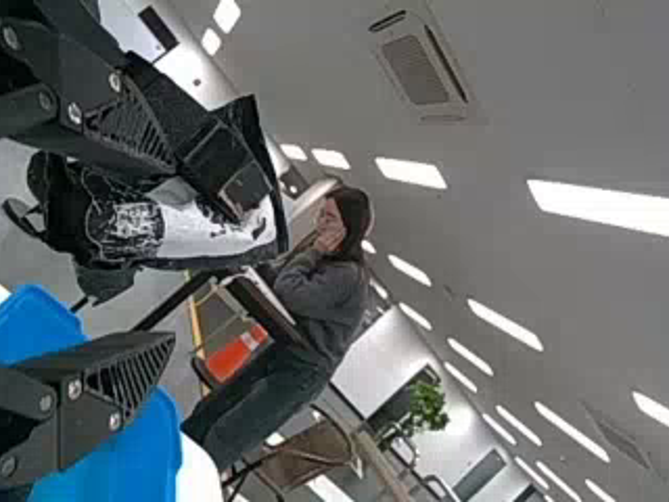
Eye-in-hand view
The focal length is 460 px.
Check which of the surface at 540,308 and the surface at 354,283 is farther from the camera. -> the surface at 540,308
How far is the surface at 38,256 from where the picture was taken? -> 8.6 feet
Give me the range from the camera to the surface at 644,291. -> 9.8 feet
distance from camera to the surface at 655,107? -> 6.7 feet
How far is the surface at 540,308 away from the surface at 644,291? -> 4.4 feet
